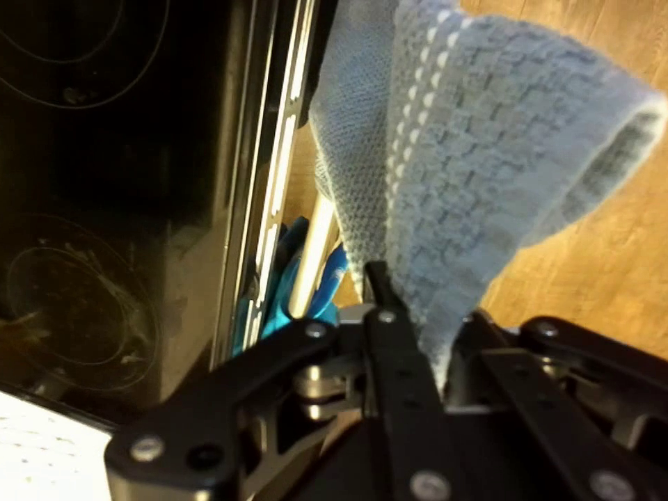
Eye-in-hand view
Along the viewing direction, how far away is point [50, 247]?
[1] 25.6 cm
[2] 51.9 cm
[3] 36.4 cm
[2] 51.9 cm
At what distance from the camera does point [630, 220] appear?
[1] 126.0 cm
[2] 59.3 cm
[1] 126.0 cm
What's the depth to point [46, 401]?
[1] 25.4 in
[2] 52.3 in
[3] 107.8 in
[1] 25.4 in
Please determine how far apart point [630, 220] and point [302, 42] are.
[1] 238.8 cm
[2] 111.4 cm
[2] 111.4 cm
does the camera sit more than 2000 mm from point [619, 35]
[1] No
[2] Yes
[1] No
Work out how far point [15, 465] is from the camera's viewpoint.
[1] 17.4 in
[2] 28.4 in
[2] 28.4 in
